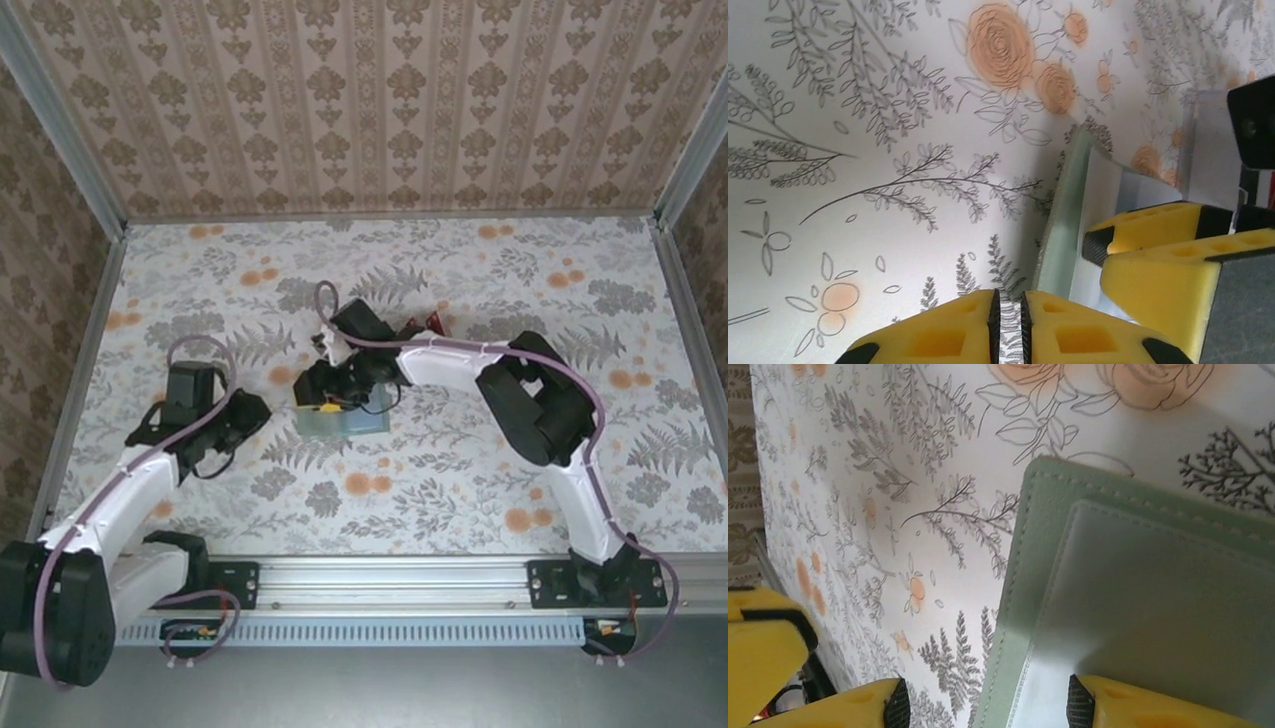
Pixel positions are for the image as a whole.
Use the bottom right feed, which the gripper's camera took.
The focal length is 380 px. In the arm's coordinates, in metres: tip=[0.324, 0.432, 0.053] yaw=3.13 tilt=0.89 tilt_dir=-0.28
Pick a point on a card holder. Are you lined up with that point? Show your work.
Card holder: pixel (1135, 579)
Going straight down, the gripper lands at: (1053, 659)
Error right in the image ≈ 0.021 m
Error up in the image ≈ 0.027 m
Image right, in the arm's axes = (cos(yaw), sin(yaw)) = (cos(3.13), sin(3.13)) = (-1.000, 0.012)
Image up, in the arm's axes = (-sin(yaw), cos(yaw)) = (-0.012, -1.000)
Move = error right × image right + error up × image up = 0.021 × (-1.000, 0.012) + 0.027 × (-0.012, -1.000) = (-0.021, -0.027) m
New position = tip + move = (0.324, 0.432) + (-0.021, -0.027) = (0.303, 0.405) m
Length of the move = √((-0.021)² + (-0.027)²) = 0.034 m
Lined up (within 0.02 m)? 0.034 ≥ 0.02, so no
